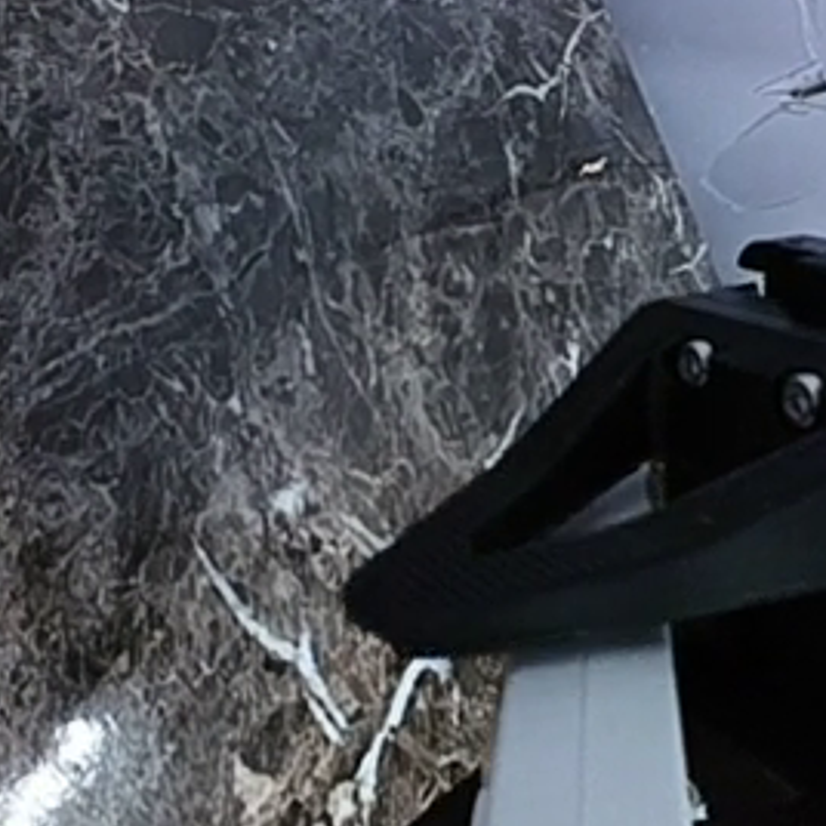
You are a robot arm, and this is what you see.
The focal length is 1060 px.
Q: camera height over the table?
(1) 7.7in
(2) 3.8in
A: (1) 7.7in
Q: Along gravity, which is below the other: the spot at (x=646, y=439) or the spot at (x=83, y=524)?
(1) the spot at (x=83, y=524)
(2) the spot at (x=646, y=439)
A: (1) the spot at (x=83, y=524)
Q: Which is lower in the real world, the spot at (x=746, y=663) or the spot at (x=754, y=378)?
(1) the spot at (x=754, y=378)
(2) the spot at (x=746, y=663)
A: (2) the spot at (x=746, y=663)
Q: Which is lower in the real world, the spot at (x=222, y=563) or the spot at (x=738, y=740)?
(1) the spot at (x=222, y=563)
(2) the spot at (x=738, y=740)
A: (1) the spot at (x=222, y=563)
